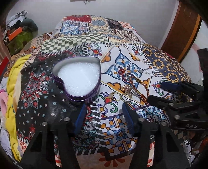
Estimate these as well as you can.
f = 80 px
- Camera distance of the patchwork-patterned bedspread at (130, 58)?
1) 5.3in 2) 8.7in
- 2) 8.7in
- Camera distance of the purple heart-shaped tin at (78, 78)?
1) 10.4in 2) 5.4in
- 2) 5.4in
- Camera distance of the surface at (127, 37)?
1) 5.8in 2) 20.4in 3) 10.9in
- 2) 20.4in
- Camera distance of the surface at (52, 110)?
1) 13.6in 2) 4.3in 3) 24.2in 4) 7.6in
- 2) 4.3in
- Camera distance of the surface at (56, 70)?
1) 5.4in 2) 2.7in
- 1) 5.4in
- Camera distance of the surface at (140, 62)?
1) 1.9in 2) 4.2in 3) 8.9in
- 3) 8.9in
